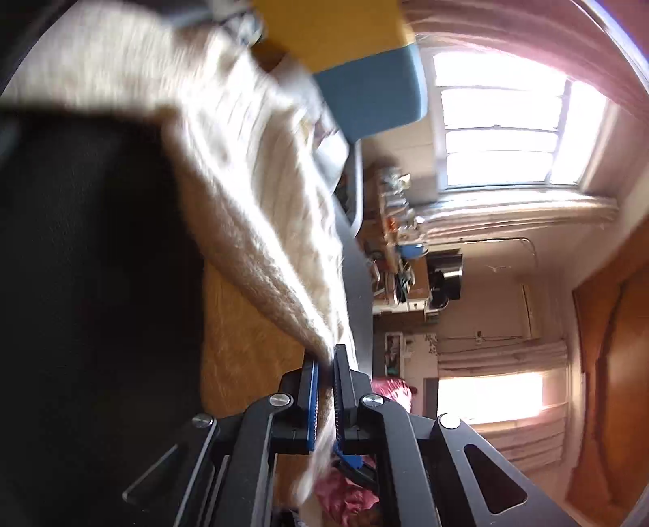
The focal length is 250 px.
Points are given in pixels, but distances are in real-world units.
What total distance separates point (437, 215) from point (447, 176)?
0.302 meters

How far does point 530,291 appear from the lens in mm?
2463

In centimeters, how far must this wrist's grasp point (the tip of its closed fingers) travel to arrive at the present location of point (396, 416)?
6.6

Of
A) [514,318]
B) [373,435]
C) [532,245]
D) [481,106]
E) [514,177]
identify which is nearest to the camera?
[373,435]

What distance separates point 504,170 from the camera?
133.5 centimetres

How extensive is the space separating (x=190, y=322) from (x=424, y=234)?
1.731 metres

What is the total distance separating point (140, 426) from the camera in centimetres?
11.2

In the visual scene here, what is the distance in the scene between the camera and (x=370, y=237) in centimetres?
130.2

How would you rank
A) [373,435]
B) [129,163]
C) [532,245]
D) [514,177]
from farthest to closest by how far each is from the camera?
[532,245]
[514,177]
[129,163]
[373,435]

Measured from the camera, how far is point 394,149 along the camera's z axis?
4.272 ft

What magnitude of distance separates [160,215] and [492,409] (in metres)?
3.424

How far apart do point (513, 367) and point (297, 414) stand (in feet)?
11.024

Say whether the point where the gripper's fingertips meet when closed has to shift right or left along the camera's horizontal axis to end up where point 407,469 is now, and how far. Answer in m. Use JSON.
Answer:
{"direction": "right", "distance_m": 0.021}

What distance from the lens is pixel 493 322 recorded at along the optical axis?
2.631 m

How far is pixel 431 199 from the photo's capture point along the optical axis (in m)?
1.685

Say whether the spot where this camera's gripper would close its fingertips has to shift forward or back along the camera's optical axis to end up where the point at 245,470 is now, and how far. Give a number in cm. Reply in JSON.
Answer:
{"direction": "back", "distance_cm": 8.3}

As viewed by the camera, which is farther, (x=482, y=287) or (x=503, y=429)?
(x=482, y=287)

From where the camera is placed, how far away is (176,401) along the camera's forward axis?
147 millimetres

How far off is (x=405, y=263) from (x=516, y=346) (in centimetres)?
197.7

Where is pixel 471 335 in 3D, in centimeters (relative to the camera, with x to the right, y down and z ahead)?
(185.6, 64.3, 271.5)

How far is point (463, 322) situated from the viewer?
2808mm

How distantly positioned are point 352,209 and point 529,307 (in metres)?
3.035

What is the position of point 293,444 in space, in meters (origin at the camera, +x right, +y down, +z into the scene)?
(-0.009, 0.049, 0.065)

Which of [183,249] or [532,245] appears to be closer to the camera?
[183,249]

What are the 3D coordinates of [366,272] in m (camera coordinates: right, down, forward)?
(0.137, -0.037, 0.803)

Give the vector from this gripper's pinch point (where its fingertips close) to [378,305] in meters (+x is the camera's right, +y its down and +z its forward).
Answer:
(0.547, 0.177, 2.337)
